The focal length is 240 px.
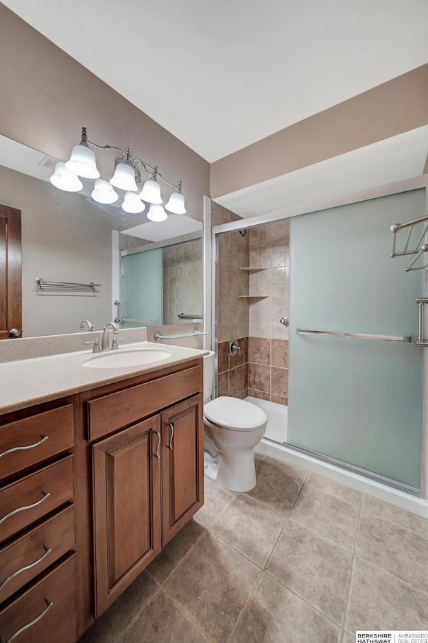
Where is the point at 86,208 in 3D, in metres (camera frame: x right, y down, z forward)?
(-0.70, -0.62, 1.31)

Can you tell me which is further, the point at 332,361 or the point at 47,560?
the point at 332,361

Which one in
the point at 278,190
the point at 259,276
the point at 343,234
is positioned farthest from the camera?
the point at 259,276

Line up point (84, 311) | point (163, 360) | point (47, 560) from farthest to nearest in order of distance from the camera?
point (84, 311)
point (163, 360)
point (47, 560)

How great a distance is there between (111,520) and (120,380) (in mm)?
474

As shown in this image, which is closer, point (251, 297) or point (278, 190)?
point (278, 190)

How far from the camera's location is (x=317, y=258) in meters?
1.72

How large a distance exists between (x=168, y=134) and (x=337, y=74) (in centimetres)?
110

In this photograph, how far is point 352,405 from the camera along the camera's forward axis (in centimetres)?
163

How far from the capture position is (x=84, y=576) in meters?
0.76

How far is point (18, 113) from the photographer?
1.08 m

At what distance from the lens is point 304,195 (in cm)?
210

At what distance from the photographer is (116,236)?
4.76 ft

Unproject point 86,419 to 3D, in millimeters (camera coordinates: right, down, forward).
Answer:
(-399, 305, 750)

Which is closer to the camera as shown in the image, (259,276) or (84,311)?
(84,311)

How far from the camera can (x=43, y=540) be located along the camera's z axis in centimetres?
66

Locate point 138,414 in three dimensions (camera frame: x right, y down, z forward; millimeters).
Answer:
(-283, 347, 898)

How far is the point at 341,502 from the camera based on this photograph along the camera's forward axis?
145cm

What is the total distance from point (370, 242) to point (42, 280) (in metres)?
1.87

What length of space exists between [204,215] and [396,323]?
1629 millimetres

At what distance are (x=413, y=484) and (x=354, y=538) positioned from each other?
0.56 m

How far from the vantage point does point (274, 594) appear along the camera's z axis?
3.23 ft

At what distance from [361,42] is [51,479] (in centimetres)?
221
